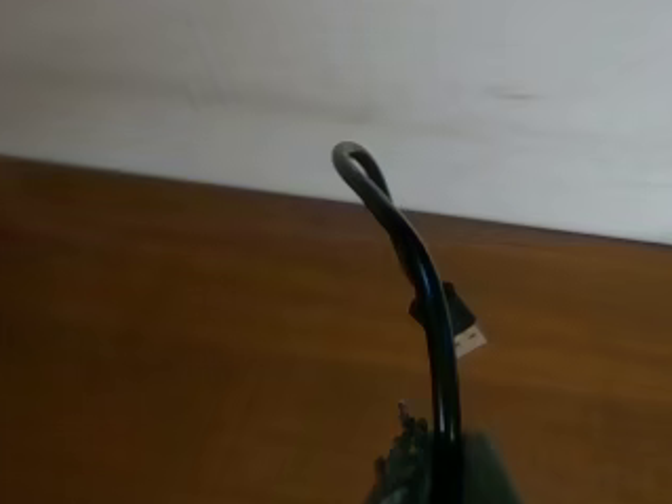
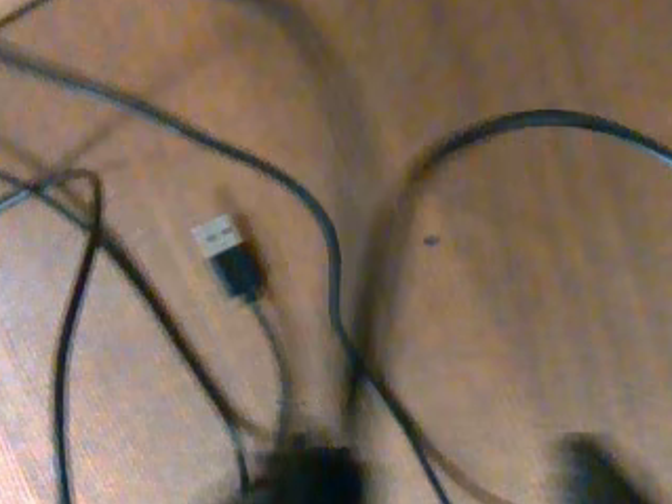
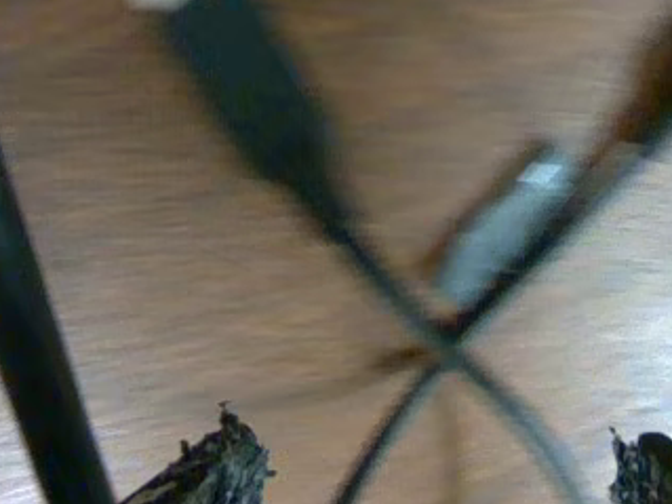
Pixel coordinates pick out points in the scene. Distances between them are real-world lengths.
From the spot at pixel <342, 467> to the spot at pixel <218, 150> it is 7 cm.
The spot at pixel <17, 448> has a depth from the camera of 13 cm.
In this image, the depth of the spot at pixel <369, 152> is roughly 12 cm.
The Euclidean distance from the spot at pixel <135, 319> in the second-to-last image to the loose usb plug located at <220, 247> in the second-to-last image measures 5 cm.
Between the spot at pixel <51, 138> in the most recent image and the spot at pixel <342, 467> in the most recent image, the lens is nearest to the spot at pixel <51, 138> in the most recent image.
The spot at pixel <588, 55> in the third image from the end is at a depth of 43 cm.
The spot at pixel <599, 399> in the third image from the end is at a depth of 53 cm.
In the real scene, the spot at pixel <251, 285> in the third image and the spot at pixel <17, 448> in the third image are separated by 5 cm, point to point.
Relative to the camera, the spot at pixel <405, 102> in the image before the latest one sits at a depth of 25 cm.
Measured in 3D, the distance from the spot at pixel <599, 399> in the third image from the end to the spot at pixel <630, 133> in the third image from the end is 21 cm.
